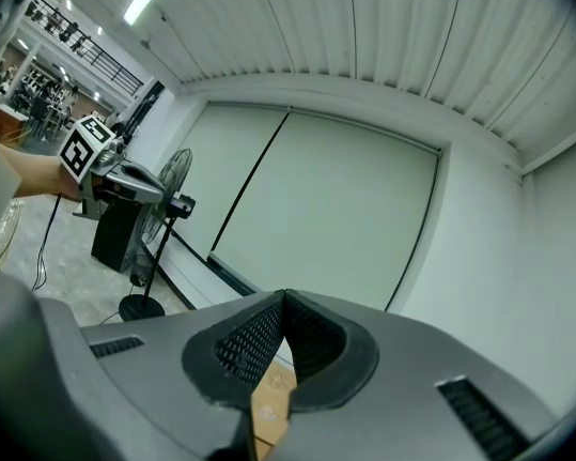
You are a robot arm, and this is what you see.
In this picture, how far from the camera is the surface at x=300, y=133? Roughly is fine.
1.6 meters

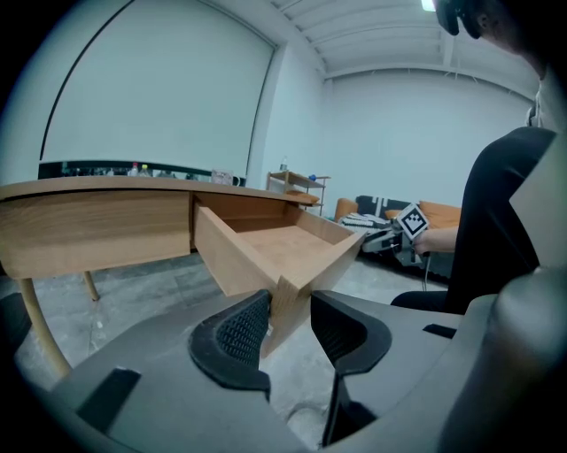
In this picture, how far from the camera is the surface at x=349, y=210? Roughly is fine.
1.2 meters

